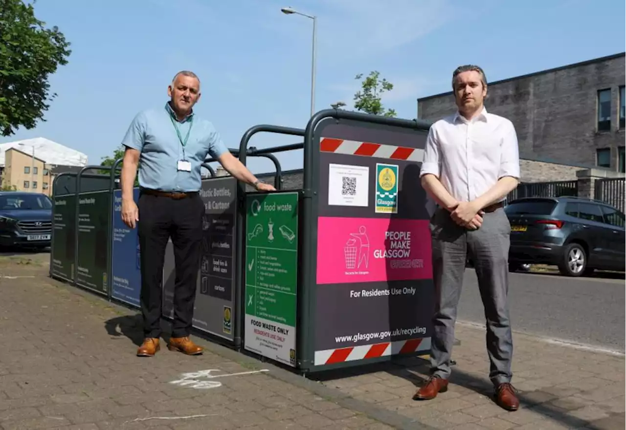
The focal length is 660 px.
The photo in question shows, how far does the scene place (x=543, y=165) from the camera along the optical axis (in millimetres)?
29438

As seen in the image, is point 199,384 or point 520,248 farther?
point 520,248

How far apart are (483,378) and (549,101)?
3743 centimetres

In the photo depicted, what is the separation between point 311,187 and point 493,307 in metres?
1.43

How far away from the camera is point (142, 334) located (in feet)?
19.8

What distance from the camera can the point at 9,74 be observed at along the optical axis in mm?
14164

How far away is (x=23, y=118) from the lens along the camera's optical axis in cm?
1559

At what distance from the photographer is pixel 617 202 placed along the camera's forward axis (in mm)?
22016

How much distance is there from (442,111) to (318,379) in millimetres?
42671

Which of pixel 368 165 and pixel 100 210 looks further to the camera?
pixel 100 210

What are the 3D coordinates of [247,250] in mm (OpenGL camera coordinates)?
(-520, -280, -5223)

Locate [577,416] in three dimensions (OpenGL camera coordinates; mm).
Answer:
(1577, -1200, -3908)

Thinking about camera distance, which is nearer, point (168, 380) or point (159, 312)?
point (168, 380)

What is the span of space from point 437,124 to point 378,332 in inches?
62.2

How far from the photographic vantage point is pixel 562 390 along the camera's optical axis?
4516 mm

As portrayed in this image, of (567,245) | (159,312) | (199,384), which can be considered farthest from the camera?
(567,245)

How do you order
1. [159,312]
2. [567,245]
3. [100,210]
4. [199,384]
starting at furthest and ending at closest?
[567,245], [100,210], [159,312], [199,384]

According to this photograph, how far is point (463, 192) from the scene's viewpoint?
419 centimetres

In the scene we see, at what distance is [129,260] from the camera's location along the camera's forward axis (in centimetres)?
768

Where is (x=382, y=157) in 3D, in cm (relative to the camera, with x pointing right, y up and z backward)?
(51, 42, -482)

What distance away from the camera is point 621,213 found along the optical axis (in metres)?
15.4

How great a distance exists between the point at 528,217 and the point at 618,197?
9468 mm

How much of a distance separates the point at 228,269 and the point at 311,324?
3.92 ft
